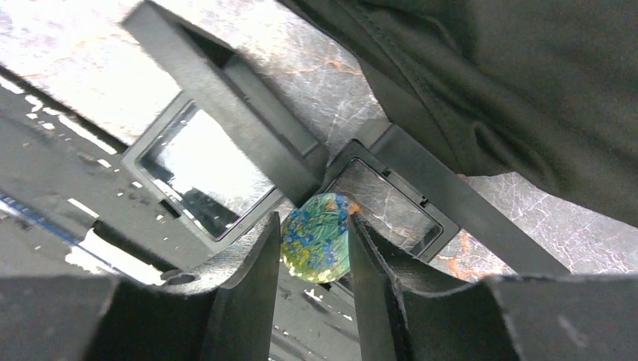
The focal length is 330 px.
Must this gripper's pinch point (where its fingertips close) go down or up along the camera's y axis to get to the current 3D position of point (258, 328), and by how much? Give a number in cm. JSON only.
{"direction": "down", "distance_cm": 2.3}

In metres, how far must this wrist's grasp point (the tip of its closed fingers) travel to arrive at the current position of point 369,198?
0.03

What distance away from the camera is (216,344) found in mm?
58

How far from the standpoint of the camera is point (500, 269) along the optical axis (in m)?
0.17

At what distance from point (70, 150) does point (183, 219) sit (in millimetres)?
72

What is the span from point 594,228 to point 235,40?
7.88 inches

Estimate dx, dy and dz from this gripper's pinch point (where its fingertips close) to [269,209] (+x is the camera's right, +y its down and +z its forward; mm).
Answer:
(-23, -2, 18)

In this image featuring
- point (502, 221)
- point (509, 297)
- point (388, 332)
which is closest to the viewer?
point (509, 297)

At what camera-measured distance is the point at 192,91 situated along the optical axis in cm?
8.8

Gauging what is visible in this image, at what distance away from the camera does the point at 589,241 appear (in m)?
0.16

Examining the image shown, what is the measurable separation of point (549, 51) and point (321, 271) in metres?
0.13

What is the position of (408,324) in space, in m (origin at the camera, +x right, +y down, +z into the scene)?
(0.015, 0.023, 0.053)

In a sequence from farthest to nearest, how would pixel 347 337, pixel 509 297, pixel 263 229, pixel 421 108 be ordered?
pixel 347 337 → pixel 421 108 → pixel 263 229 → pixel 509 297

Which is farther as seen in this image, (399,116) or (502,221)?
(399,116)

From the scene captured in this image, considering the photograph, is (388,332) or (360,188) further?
(360,188)

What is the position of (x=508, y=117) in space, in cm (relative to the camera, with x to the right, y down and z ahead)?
(8.2, -2.7, 13.8)

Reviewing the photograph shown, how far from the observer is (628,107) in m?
0.14

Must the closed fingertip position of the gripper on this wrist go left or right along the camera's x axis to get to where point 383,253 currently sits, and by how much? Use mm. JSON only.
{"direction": "right", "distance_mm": 21}

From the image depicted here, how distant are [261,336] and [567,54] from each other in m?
0.16

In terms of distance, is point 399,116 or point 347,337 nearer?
point 399,116

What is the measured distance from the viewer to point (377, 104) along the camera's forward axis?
155 mm

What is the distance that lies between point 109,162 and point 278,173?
0.13 metres

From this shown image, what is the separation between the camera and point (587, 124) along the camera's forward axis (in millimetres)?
140

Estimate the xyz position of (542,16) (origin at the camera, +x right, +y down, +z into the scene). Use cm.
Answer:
(8.8, -6.5, 12.6)

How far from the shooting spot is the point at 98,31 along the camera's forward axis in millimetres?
156

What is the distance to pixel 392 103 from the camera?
14.4cm

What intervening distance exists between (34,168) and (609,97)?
279mm
